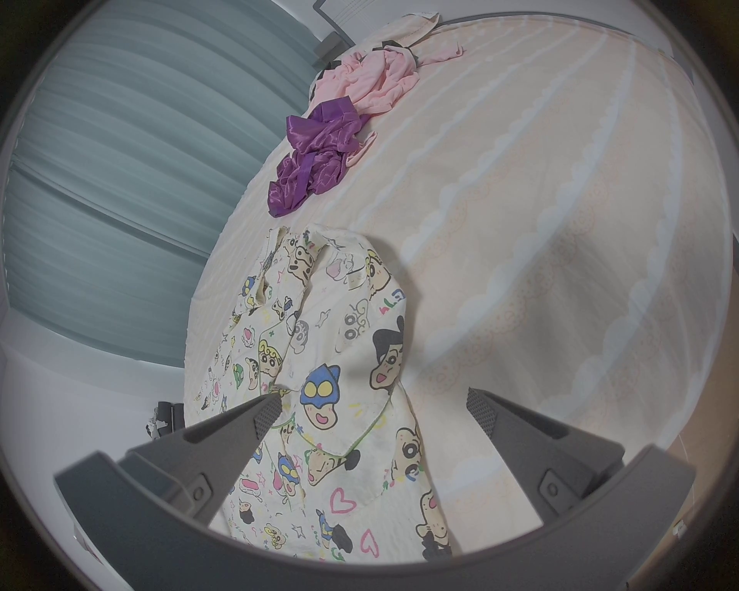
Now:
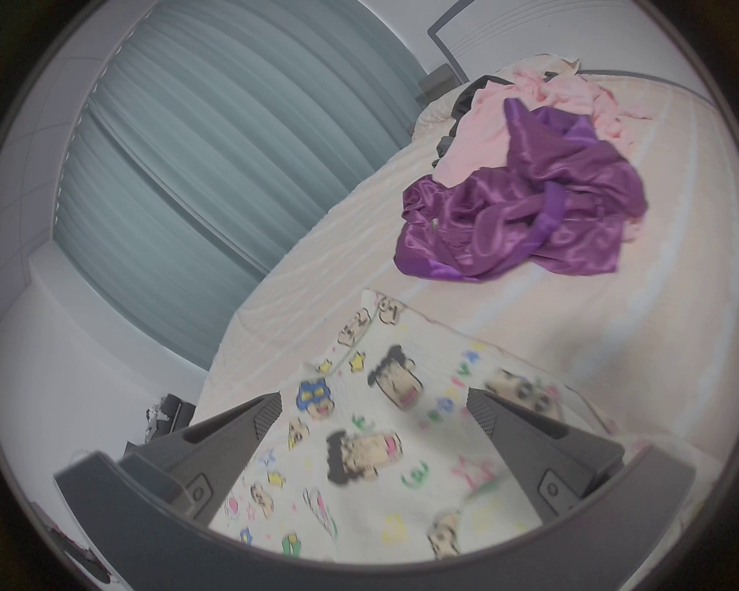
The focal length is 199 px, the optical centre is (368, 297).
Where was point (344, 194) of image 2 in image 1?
[258, 166]
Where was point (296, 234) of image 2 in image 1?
[223, 213]
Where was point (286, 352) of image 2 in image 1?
[229, 288]
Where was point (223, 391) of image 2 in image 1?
[198, 347]
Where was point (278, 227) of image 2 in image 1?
[207, 211]
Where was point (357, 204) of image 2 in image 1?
[263, 177]
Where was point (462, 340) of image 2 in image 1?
[285, 236]
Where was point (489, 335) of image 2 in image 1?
[293, 229]
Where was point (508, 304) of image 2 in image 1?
[300, 215]
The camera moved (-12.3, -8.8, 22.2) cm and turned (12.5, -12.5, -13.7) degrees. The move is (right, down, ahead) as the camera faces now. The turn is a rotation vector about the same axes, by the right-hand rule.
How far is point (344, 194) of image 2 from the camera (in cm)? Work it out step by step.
In image 1: (258, 166)
Lens distortion: too large to triangulate
Depth by eye ≈ 118.0 cm
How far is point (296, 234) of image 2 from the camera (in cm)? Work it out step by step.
In image 1: (223, 213)
Lens distortion: too large to triangulate
Depth by eye ≈ 126.5 cm
